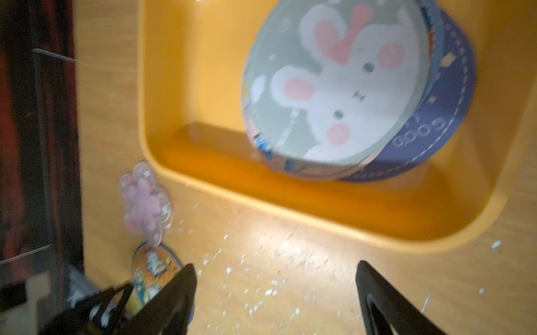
How far in front of the end effector tip, along its axis, is the yellow storage box at pixel (204, 86)? [inches] Answer in JSON. -> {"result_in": 9}
How far in front of the end effector tip, along its axis, is the grey-green rabbit coaster at pixel (334, 83)? [inches] Answer in JSON. -> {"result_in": 6}
Tell me if the yellow storage box at pixel (204, 86) is further right than the fingers. Answer in JSON. -> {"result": false}
The grey-green rabbit coaster at pixel (334, 83): left or right of the hand? Answer in JSON. -> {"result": "right"}
